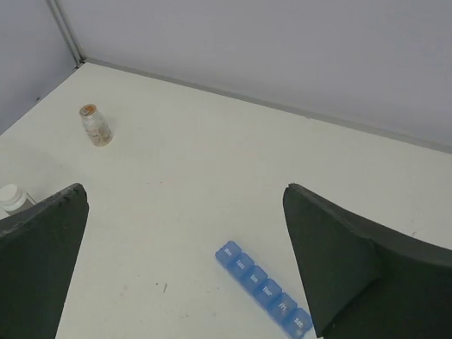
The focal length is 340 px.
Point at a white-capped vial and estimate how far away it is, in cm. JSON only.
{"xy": [97, 128], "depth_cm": 75.4}
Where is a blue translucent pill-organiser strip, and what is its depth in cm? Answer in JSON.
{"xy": [296, 322], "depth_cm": 46.1}
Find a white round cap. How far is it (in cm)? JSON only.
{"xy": [9, 194], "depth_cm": 61.7}
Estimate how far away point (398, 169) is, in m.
0.619
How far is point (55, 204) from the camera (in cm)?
11.9
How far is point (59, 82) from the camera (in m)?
1.084
